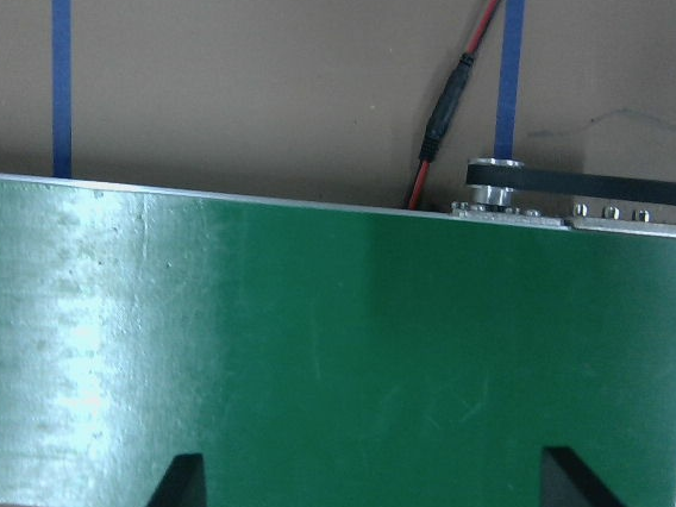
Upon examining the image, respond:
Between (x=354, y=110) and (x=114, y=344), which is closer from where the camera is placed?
(x=114, y=344)

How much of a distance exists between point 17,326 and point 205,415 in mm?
93

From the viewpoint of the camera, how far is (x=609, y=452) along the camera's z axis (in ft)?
0.84

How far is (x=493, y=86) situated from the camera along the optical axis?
0.979ft

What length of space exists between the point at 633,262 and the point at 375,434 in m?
0.14

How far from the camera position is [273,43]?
0.29 m

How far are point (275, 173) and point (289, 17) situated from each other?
0.271ft

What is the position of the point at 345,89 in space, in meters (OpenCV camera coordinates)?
(0.004, -0.088, 0.297)

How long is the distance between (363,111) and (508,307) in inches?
5.13

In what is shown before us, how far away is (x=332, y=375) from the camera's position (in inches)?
9.85

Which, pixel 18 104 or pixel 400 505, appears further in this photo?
pixel 18 104

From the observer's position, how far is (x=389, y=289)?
0.803 feet

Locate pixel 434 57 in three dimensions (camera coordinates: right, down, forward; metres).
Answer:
(0.052, -0.105, 0.296)

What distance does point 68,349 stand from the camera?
244 millimetres

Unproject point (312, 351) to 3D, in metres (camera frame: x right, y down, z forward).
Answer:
(-0.012, 0.044, 0.249)

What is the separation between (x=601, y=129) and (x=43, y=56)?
1.000 ft

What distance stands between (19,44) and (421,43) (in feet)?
0.71

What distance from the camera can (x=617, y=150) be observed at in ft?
1.00

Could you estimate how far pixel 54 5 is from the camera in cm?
28.9

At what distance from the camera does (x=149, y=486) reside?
251 mm

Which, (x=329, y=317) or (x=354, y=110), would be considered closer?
(x=329, y=317)
